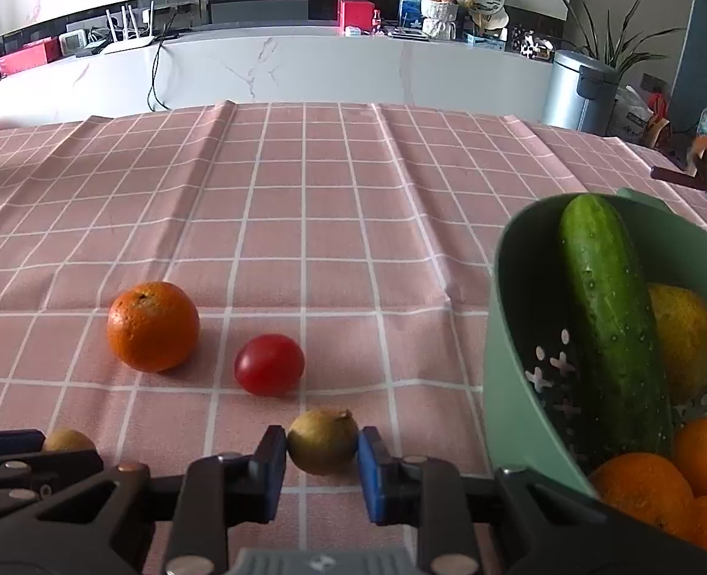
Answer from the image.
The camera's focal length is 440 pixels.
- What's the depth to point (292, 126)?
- 41.1 cm
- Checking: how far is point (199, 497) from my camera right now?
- 7.3 cm
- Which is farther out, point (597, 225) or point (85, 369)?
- point (85, 369)
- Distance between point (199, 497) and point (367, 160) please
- 32.3 cm
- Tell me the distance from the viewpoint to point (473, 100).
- 154.9 cm
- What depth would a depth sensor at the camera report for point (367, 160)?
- 36.0 cm
